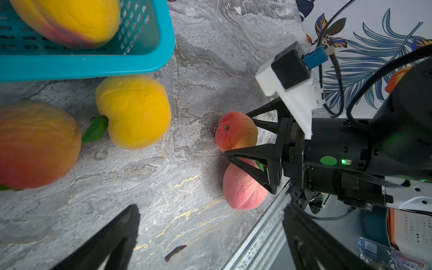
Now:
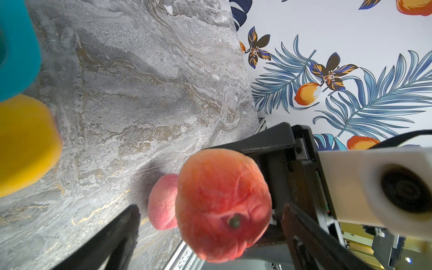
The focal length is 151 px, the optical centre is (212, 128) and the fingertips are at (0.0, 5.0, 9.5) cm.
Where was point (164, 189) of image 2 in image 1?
[239, 170]
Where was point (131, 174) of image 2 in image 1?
[209, 155]
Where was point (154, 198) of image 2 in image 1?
[229, 178]
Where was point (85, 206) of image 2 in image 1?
[178, 175]
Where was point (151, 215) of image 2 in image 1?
[228, 194]
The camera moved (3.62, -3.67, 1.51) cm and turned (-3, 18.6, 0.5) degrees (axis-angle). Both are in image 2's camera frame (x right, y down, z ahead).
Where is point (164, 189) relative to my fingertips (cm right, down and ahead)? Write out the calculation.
In image 1: (239, 170)
Lens distortion: small
With the camera's turn undone = (239, 170) rotated by (3, -18.6, -0.5) degrees = (190, 161)
Shift in y = 161 - 189 = -28 px
Pixels from centre = 161 - 128 = 33 px
Depth = (focal length * move down - pixels from centre * move ahead) / shift = (151 * (-3.67) - 33 * 1.51) / (-28) = (-554.17 - 49.83) / (-28) = -604 / (-28) = 21.6 cm
Right of the camera ≈ -6.9 cm
Down from the camera ≈ 8.3 cm
Offset = (right, down, depth) - fingertips = (-6.9, 8.3, 21.6) - (0.0, 5.0, 9.5) = (-6.9, 3.3, 12.1) cm
If I closed now, would that point be between the fingertips? no
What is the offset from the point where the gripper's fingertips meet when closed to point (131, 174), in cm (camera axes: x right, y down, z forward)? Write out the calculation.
In image 1: (209, 155)
Lens distortion: small
With the camera's turn undone = (209, 155) rotated by (3, -18.6, -0.5) degrees = (158, 148)
Shift in x = 158 - 131 = 27 px
Pixels from centre = 158 - 212 = -54 px
Depth = (focal length * move right - pixels from centre * move ahead) / shift = (151 * 3.62 - (-54) * 1.51) / 27 = (546.62 - (-81.54)) / 27 = 628.16 / 27 = 23.3 cm
Right of the camera ≈ -12.5 cm
Down from the camera ≈ 6.7 cm
Offset = (right, down, depth) - fingertips = (-12.5, 6.7, 23.3) - (0.0, 5.0, 9.5) = (-12.5, 1.7, 13.8) cm
If I closed now, would that point be between the fingertips? no
